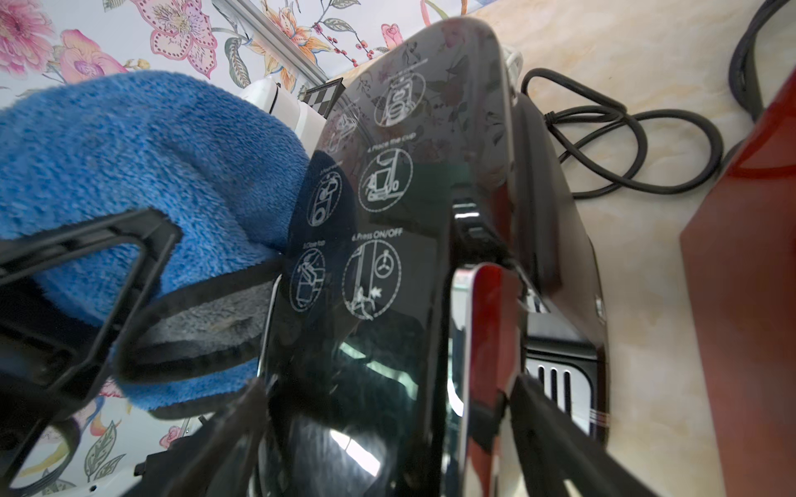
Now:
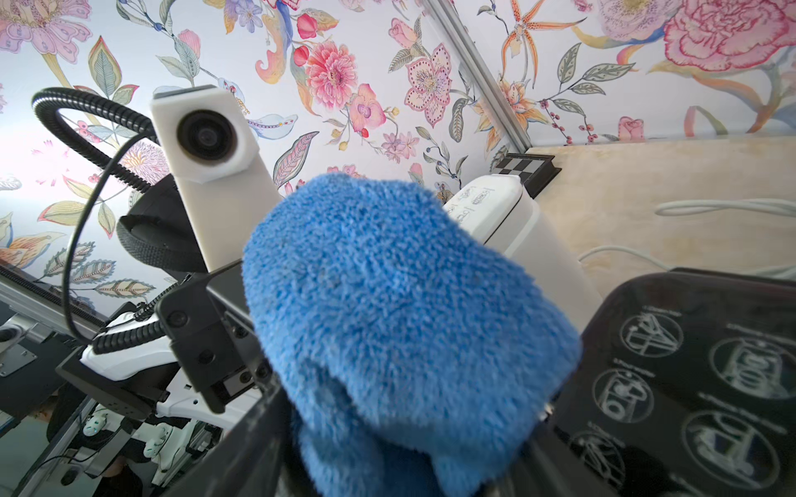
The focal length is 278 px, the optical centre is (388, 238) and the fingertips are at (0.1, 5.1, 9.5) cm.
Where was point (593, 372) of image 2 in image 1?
[307, 197]
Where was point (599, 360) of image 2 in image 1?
[312, 184]
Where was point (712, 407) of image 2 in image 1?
[375, 153]
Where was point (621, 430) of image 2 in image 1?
[322, 230]
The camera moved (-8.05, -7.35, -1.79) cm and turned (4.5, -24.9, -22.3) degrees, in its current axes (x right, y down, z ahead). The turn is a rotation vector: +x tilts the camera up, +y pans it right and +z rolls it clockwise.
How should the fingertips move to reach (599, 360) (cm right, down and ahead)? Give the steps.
Same point in image 1: (312, 184)
Lens distortion: small
With the camera's turn undone = (312, 184) rotated by (-4.5, 24.9, 22.3) degrees = (454, 206)
Disparity in y = 206 - 360 = -154 px
Pixels from centre = 206 - 238 = -32 px
Depth = (focal length * move down - pixels from centre * move ahead) / disparity = (278 * (-7.35) - (-32) * (-1.79)) / (-154) = (-2043.3 - 57.28) / (-154) = -2100.58 / (-154) = 13.6 cm
Right of the camera ≈ 10.3 cm
Down from the camera ≈ 5.6 cm
Offset = (right, down, depth) - fingertips = (10.3, 5.6, 13.6) - (0.1, 5.1, 9.5) = (10.2, 0.5, 4.1) cm
Between the fingers? no
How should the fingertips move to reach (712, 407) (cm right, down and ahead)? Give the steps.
Same point in image 1: (375, 153)
Lens distortion: small
With the camera's turn undone = (375, 153) rotated by (-4.5, 24.9, 22.3) degrees = (531, 195)
Disparity in y = 195 - 407 = -212 px
Pixels from centre = 195 - 238 = -43 px
Depth = (focal length * move down - pixels from centre * move ahead) / disparity = (278 * (-7.35) - (-43) * (-1.79)) / (-212) = (-2043.3 - 76.97) / (-212) = -2120.27 / (-212) = 10.0 cm
Right of the camera ≈ 11.7 cm
Down from the camera ≈ 5.7 cm
Offset = (right, down, depth) - fingertips = (11.7, 5.7, 10.0) - (0.1, 5.1, 9.5) = (11.6, 0.6, 0.5) cm
Between the fingers? no
